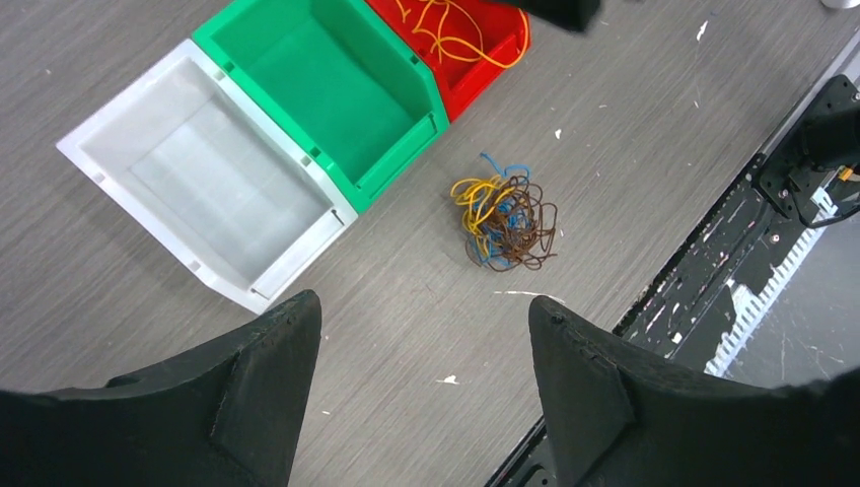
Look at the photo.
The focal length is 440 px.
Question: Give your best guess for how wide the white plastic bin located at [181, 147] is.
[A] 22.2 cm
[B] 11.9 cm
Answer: [B] 11.9 cm

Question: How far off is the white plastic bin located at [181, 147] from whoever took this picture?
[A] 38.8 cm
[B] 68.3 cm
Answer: [A] 38.8 cm

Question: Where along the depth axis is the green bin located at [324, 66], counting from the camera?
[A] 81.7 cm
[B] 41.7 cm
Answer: [B] 41.7 cm

